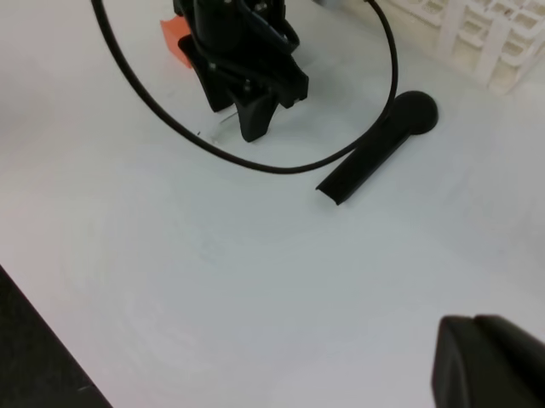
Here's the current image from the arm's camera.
Which is closest to the camera between the surface at (207, 388) and the surface at (19, 364)?
The surface at (207, 388) is closer to the camera.

Does the surface at (238, 367) lie beyond 20 centimeters of the camera?
Yes

What distance separates the surface at (85, 176) from the camera in cm?
43.0 centimeters or so.

the depth at the surface at (161, 270) in cm?
It's about 39.3 centimeters away.

